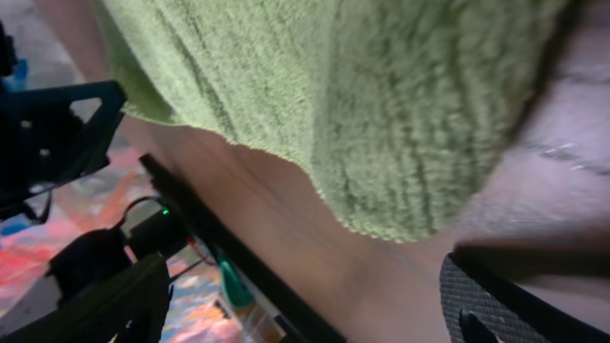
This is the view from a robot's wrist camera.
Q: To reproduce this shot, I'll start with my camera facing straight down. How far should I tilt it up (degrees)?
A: about 66°
